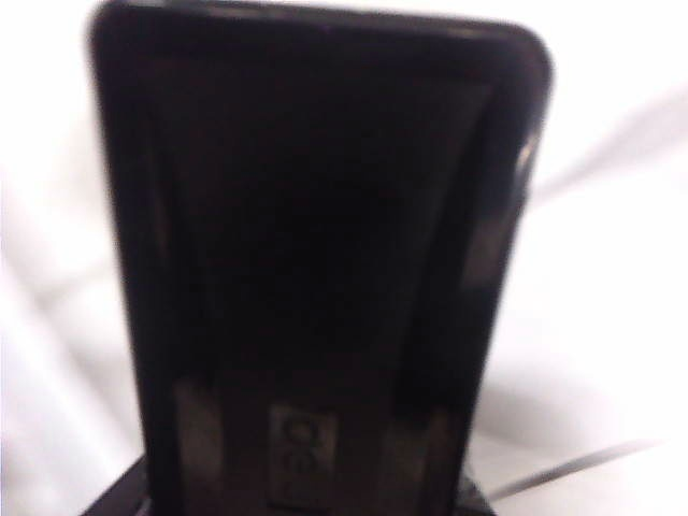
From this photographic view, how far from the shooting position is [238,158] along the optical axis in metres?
0.084

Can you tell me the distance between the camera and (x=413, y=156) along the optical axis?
0.083 metres

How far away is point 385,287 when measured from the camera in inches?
3.62

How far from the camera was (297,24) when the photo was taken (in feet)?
0.252

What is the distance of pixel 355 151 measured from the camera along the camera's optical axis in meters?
0.083

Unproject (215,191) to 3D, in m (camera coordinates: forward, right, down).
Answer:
(0.086, -0.024, -0.011)

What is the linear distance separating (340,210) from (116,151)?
0.039m

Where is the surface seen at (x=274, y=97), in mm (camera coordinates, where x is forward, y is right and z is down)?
(80, -12, -26)

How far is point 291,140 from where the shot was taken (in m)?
0.082

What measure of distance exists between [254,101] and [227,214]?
20 mm

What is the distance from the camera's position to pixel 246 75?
0.079 meters

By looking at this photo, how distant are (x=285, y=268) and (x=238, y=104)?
30 millimetres

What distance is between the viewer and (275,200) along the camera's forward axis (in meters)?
0.086
